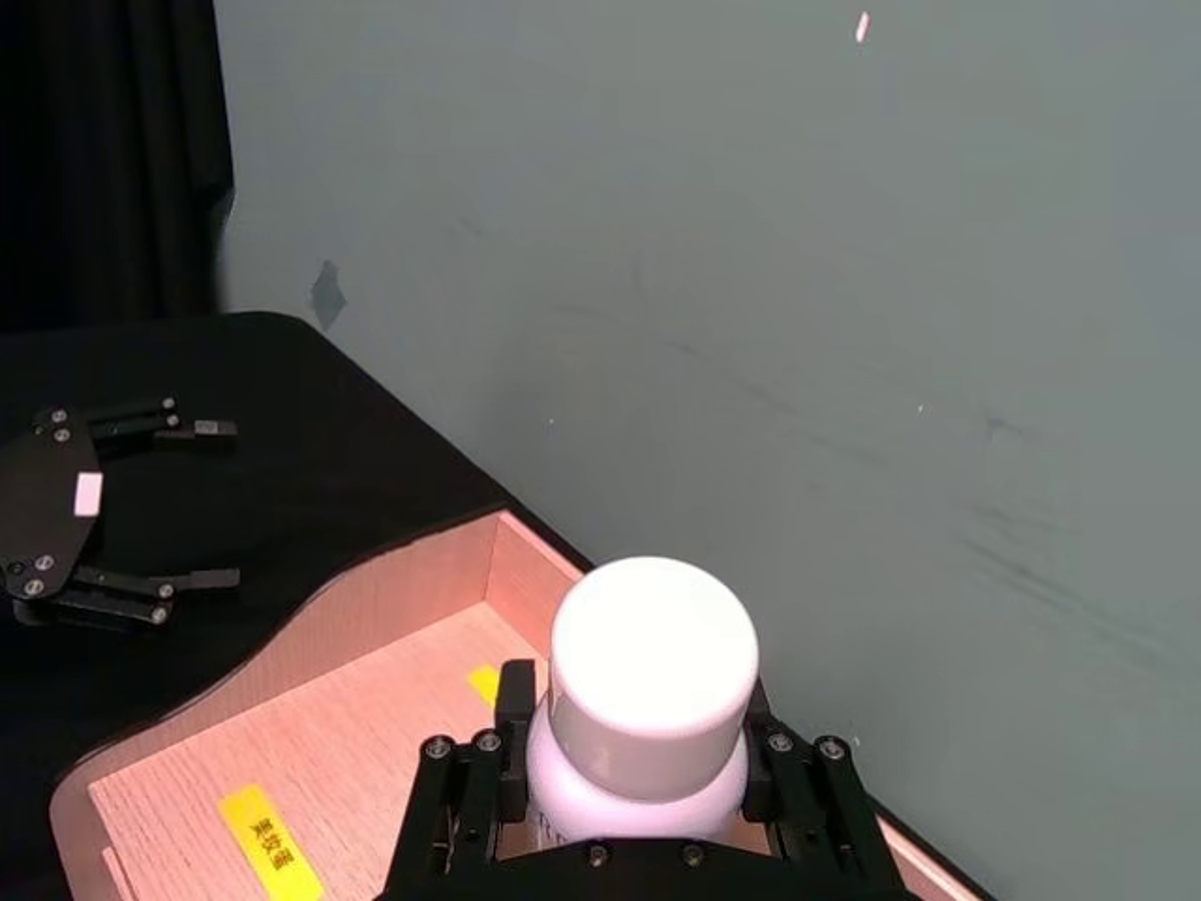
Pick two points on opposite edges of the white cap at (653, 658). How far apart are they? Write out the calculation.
Actual size: about 4.0 cm
Edges: (653, 558), (653, 800)
Size in pixels = 800 - 558 = 242 px
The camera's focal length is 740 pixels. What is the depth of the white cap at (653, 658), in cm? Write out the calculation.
Distance = focal length * actual size / size in pixels = 740 * 4.0 / 242 = 12.2 cm
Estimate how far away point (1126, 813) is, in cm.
33.6
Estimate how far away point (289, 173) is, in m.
0.748
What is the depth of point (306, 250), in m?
0.762
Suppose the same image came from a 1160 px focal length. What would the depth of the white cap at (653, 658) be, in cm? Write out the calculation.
Distance = focal length * actual size / size in pixels = 1160 * 4.0 / 242 = 19.2 cm
